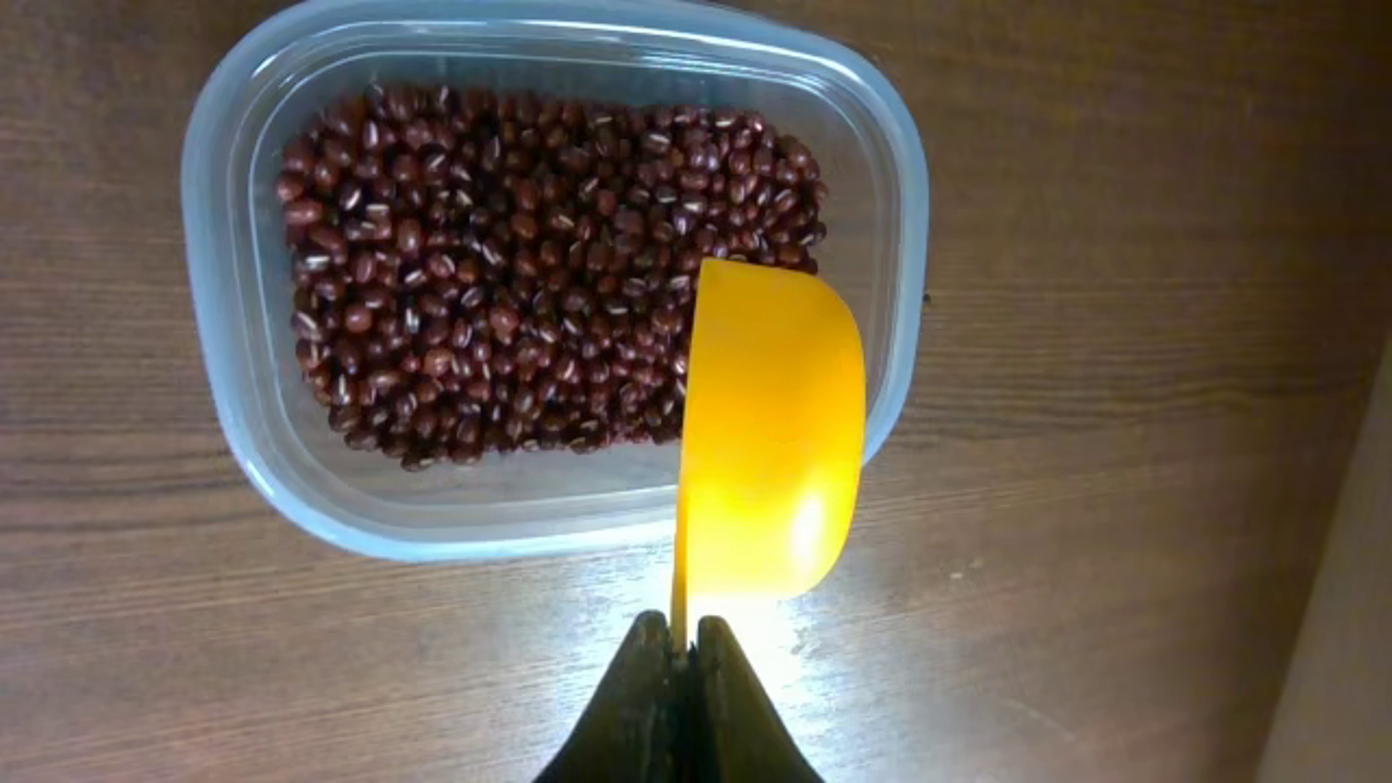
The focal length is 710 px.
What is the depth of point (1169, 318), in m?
0.321
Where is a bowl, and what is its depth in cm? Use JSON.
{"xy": [612, 51], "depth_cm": 15.4}
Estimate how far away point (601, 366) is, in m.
0.186
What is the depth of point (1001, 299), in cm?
28.5
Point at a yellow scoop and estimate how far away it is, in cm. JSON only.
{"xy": [775, 381], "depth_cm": 10.3}
